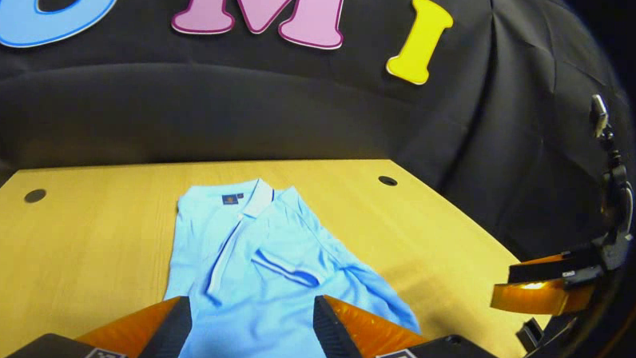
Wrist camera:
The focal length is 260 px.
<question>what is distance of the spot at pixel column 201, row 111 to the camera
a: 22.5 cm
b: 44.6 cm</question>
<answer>b</answer>
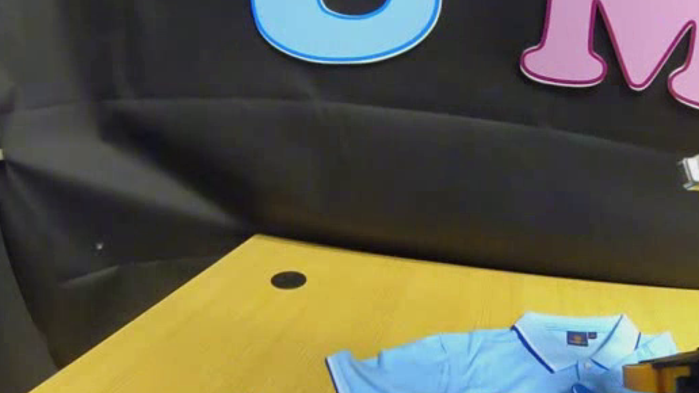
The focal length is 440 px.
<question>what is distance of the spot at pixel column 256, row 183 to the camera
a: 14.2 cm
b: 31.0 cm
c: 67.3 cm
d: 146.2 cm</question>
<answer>c</answer>
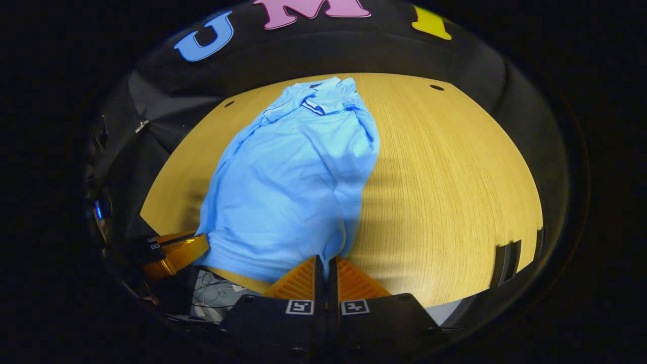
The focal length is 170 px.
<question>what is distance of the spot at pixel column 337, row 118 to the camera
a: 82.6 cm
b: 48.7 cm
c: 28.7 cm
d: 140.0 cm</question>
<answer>c</answer>
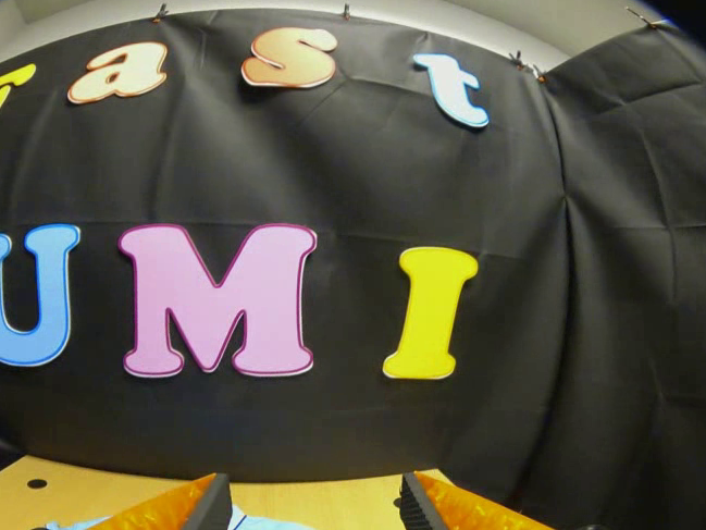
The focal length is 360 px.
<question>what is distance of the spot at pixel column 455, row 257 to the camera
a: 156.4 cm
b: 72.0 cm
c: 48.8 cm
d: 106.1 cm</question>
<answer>b</answer>
